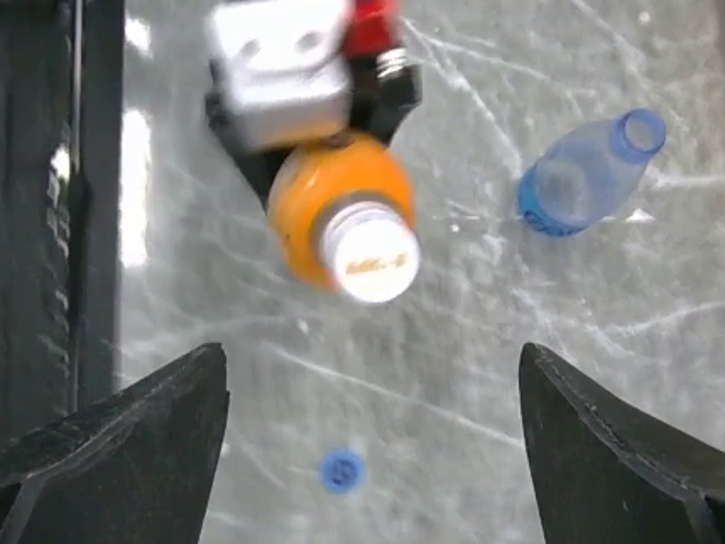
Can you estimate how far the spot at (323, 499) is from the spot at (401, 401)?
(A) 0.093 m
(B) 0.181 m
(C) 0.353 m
(A) 0.093 m
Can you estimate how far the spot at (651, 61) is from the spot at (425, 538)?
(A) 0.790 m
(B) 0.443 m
(B) 0.443 m
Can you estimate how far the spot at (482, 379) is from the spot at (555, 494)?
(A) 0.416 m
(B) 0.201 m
(A) 0.416 m
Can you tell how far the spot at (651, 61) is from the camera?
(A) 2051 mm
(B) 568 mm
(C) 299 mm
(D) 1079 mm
(B) 568 mm
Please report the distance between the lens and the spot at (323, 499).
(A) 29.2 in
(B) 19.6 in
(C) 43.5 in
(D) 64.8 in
(B) 19.6 in
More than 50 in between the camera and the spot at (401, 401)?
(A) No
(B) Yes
(A) No
